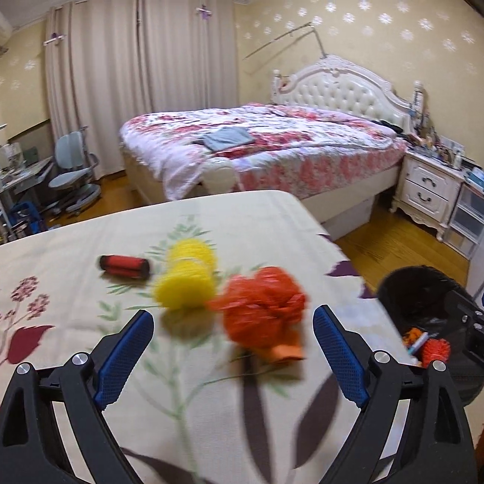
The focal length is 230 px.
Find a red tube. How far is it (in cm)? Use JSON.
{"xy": [124, 266], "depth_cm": 22.9}
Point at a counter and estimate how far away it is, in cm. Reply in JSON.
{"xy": [54, 261], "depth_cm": 27.8}
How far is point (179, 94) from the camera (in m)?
2.332
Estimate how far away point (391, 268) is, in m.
1.079
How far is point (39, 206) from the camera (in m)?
1.929
